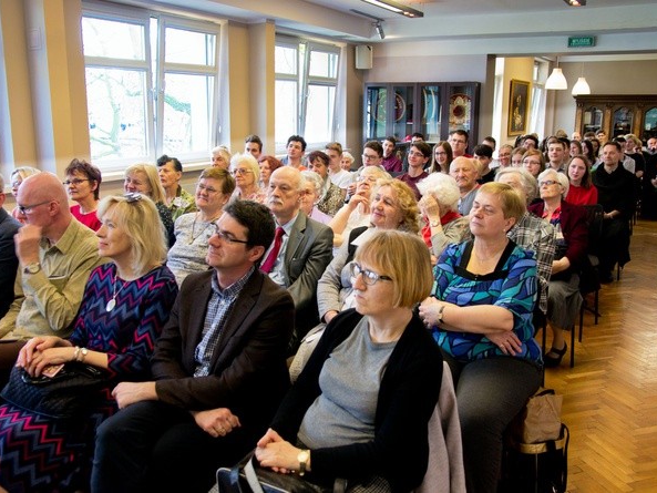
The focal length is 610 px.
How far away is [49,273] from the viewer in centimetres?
278

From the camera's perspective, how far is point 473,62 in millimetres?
10543

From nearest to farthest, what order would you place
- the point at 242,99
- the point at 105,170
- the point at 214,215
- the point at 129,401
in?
1. the point at 129,401
2. the point at 214,215
3. the point at 105,170
4. the point at 242,99

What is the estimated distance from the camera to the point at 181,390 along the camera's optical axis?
2.18 m

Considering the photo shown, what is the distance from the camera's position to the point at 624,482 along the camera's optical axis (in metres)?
2.73

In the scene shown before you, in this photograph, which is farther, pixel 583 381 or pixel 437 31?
pixel 437 31

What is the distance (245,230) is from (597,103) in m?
16.2

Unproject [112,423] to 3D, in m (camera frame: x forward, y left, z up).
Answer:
(2.12, 0.75, -0.62)

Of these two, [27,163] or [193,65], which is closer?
[27,163]

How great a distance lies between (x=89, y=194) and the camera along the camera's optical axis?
4.07m

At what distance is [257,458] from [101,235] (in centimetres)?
121

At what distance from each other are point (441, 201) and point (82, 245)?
197 centimetres

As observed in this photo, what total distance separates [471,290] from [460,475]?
2.95 feet

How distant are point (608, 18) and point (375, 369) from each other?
27.6 ft

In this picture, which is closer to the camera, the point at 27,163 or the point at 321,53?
the point at 27,163

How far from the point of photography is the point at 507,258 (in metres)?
2.56

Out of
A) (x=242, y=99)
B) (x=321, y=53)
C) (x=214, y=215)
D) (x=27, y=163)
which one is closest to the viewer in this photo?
(x=214, y=215)

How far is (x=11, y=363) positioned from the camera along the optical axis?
2.59 m

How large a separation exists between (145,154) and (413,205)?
533 centimetres

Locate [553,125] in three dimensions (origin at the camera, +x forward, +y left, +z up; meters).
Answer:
(18.05, -6.71, 3.60)

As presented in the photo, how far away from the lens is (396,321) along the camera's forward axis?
192 centimetres

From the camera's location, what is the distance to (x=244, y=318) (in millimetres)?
2250

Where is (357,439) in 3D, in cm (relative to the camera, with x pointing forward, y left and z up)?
(188, -9, -60)
